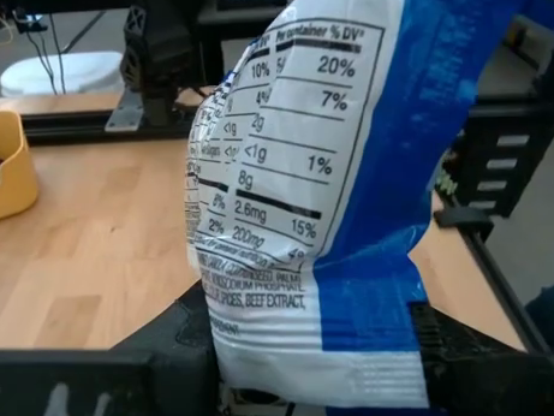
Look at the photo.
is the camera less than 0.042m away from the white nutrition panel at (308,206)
No
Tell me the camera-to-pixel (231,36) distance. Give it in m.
0.864m
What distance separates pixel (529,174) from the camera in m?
0.651m
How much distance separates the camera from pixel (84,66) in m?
1.329m
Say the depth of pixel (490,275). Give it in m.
0.388m
